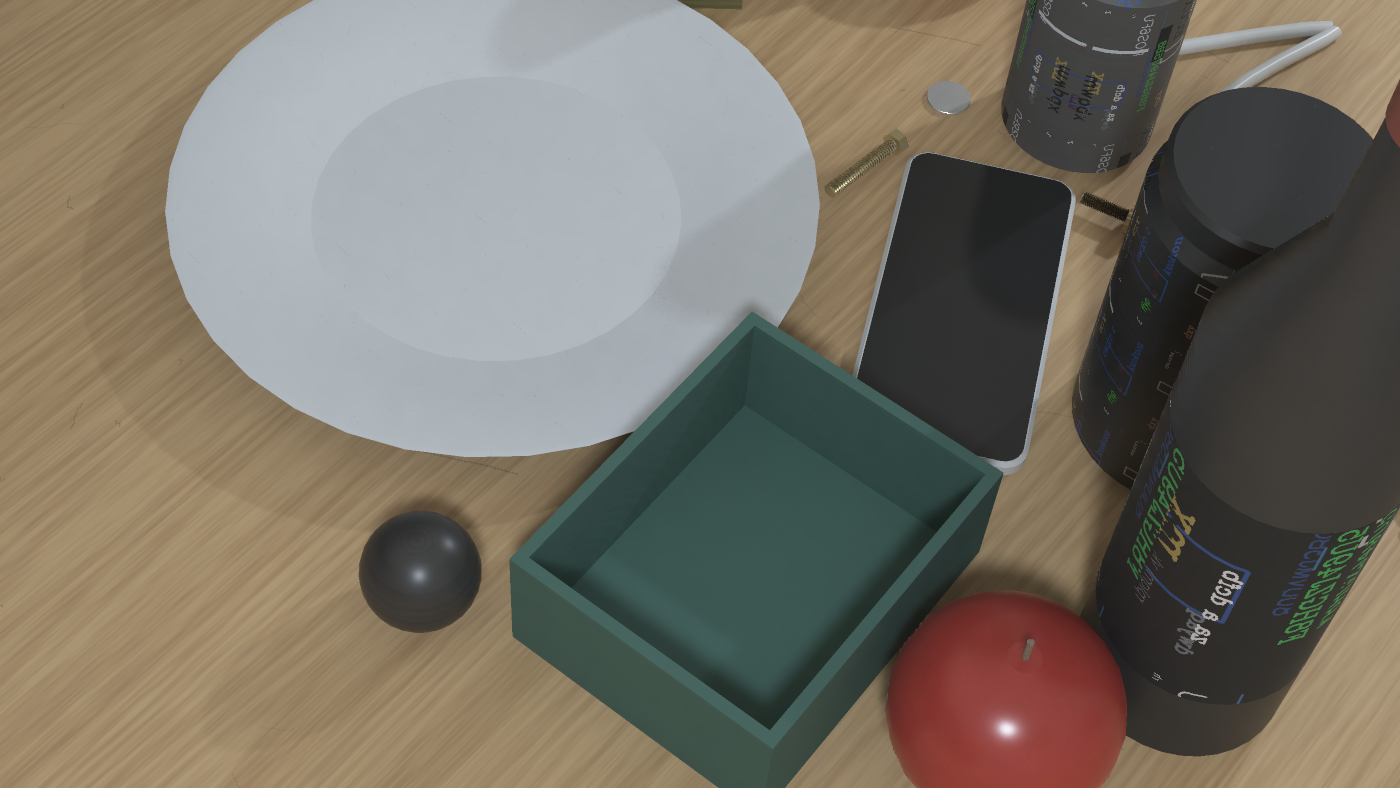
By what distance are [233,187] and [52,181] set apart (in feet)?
0.256

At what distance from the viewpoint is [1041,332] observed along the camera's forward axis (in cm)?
84.0

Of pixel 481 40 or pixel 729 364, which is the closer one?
pixel 729 364

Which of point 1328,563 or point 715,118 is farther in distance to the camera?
point 715,118

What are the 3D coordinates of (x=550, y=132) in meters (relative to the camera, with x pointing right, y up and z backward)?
(-0.062, 0.109, -0.892)

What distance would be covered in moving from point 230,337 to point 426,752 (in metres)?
0.181

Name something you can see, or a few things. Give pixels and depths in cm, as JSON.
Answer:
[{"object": "bolt", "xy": [857, 170], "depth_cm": 88.5}, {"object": "ball", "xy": [420, 571], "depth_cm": 72.7}]

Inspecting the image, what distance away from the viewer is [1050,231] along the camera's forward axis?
2.853ft

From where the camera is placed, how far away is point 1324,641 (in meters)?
0.776

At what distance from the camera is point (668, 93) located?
900 millimetres

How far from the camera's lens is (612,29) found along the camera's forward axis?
3.000 feet

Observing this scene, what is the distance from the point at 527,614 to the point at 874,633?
0.395ft

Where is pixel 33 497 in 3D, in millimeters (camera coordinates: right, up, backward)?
(-244, -38, -782)

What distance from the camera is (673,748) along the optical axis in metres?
0.733

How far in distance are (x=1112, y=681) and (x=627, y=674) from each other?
0.524ft

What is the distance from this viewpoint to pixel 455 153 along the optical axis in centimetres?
88.2

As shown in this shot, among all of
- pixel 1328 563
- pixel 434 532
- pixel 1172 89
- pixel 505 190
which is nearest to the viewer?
pixel 1328 563

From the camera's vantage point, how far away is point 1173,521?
2.151ft
